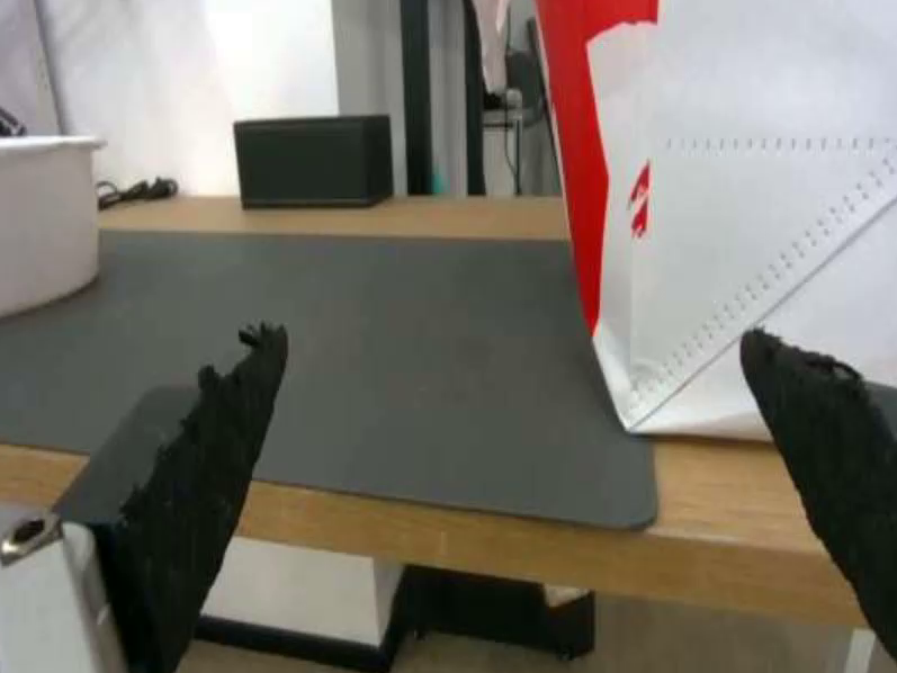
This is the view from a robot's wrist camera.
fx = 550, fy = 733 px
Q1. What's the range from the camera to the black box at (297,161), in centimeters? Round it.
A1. 78 cm

